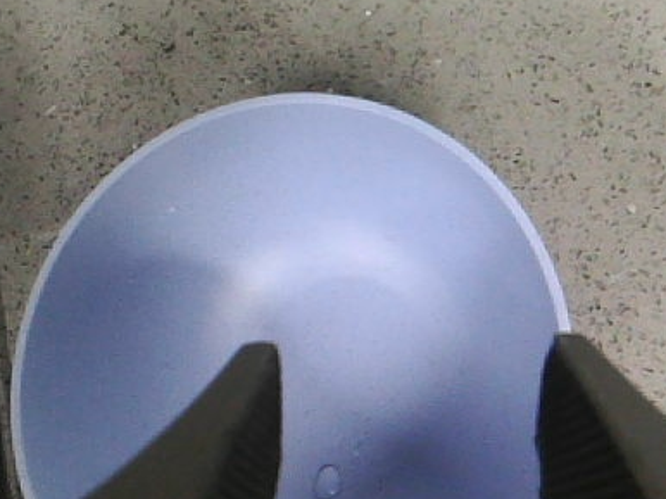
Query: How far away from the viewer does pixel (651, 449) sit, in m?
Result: 0.084
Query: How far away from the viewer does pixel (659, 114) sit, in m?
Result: 0.288
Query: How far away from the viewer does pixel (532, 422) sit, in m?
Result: 0.239
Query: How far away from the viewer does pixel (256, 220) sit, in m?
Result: 0.302
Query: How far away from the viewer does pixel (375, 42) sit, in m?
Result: 0.321
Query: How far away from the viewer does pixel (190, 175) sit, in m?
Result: 0.277
